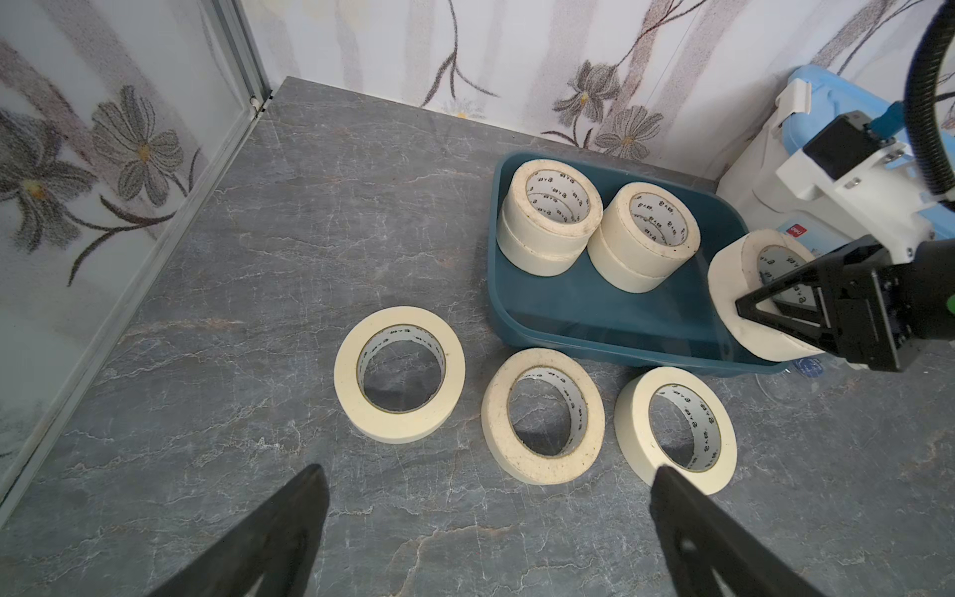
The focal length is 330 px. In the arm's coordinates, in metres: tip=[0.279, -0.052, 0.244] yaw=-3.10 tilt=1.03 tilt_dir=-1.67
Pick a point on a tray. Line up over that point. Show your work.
Tray: pixel (568, 314)
Where the gripper would land: (425, 501)
Error right in the image ≈ 0.156 m
Error up in the image ≈ 0.187 m
Image right, in the arm's axes = (cos(yaw), sin(yaw)) = (cos(-3.10), sin(-3.10)) = (-0.999, -0.042)
Image up, in the arm's axes = (-sin(yaw), cos(yaw)) = (0.042, -0.999)
Move = error right * image right + error up * image up = 0.156 * (-0.999, -0.042) + 0.187 * (0.042, -0.999) = (-0.148, -0.193) m
Goal = tip + move = (0.279, -0.052) + (-0.148, -0.193) = (0.131, -0.245) m
Distance to move = sqrt((-0.148)^2 + (-0.193)^2) = 0.243 m
Already lined up (within 0.02 m)? 0.243 >= 0.02, so no
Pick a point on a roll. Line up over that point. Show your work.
Roll: pixel (396, 324)
Where the gripper would land: (425, 501)
Error right in the image ≈ -0.044 m
Error up in the image ≈ 0.138 m
Image right, in the arm's axes = (cos(yaw), sin(yaw)) = (cos(-3.10), sin(-3.10)) = (-0.999, -0.042)
Image up, in the arm's axes = (-sin(yaw), cos(yaw)) = (0.042, -0.999)
Move = error right * image right + error up * image up = -0.044 * (-0.999, -0.042) + 0.138 * (0.042, -0.999) = (0.050, -0.136) m
Goal = tip + move = (0.279, -0.052) + (0.050, -0.136) = (0.329, -0.188) m
Distance to move = sqrt(0.050^2 + (-0.136)^2) = 0.145 m
Already lined up (within 0.02 m)? 0.145 >= 0.02, so no
